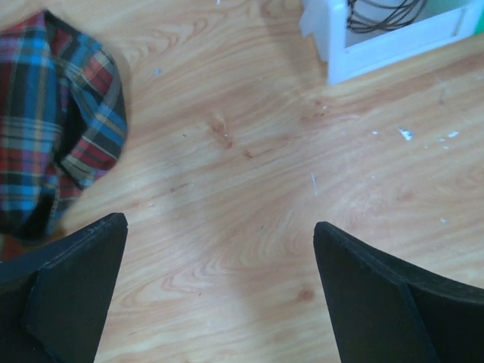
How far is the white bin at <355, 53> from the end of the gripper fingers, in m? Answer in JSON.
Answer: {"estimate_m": 0.186}
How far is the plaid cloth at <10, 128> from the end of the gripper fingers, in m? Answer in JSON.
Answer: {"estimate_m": 0.192}
